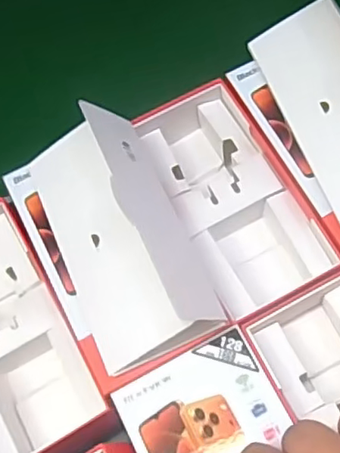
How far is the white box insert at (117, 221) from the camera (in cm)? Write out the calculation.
Opposite edges: (80, 100), (186, 341)
Physical size ≈ 17.3 cm
Size in the image = √((186 − 80)² + (341 − 100)²) = 263 px
Focal length ≈ 590 px
Distance from the camera = focal length × physical size ÷ size in the image = 590 × 17.3 ÷ 263 = 38.8 cm
